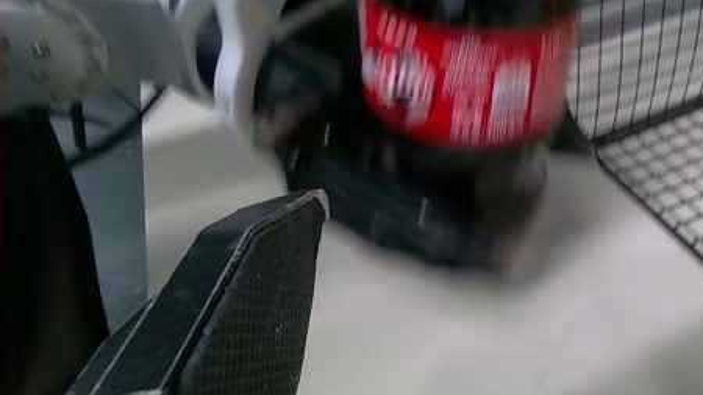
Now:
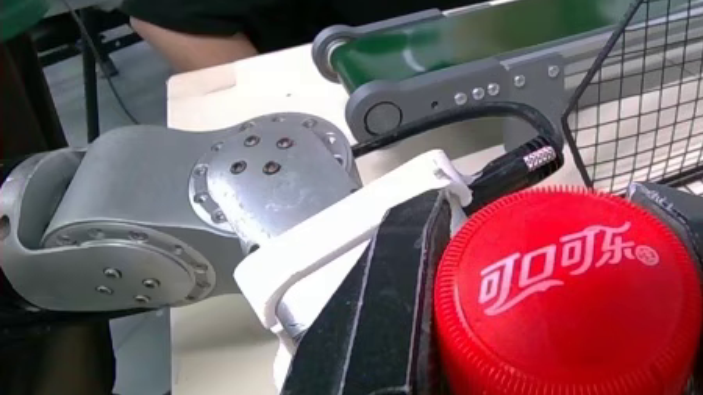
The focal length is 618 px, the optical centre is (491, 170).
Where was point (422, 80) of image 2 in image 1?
hidden
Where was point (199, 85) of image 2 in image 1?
hidden
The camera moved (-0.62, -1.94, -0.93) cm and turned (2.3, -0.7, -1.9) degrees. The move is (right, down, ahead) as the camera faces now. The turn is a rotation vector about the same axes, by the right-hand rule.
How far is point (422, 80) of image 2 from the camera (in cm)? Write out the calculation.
Match in image 1: hidden, so can't triangulate
Estimated depth ≈ 35.0 cm
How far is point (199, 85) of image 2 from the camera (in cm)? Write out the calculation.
Match in image 1: hidden, so can't triangulate
Estimated depth ≈ 56.3 cm
